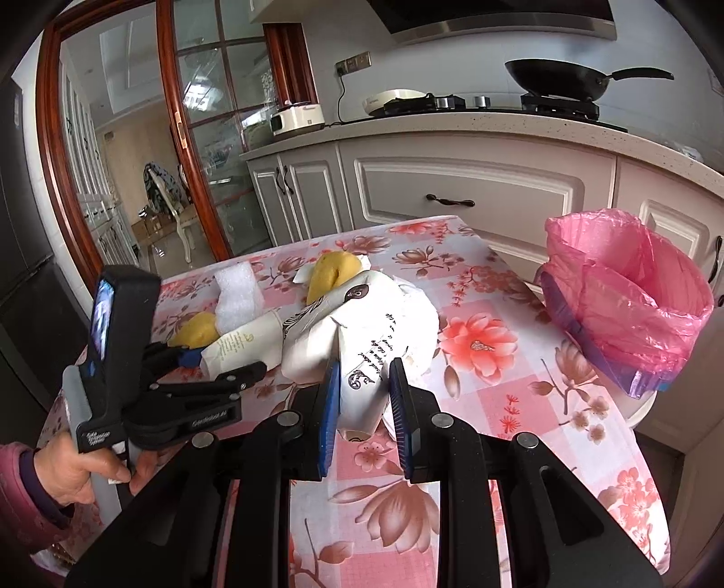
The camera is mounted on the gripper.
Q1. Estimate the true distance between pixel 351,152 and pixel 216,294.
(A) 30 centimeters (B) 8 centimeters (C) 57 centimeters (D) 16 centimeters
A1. C

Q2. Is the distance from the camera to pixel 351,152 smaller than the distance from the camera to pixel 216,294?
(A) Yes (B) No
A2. B

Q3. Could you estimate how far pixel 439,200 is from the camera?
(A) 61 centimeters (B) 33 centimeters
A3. A

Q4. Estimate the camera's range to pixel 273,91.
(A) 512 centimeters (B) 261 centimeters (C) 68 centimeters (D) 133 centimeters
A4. D

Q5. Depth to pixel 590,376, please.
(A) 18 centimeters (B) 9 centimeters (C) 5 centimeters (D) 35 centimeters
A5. A

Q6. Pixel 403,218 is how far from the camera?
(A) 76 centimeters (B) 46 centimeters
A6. A

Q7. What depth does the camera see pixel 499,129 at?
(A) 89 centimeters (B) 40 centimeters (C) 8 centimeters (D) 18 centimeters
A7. B

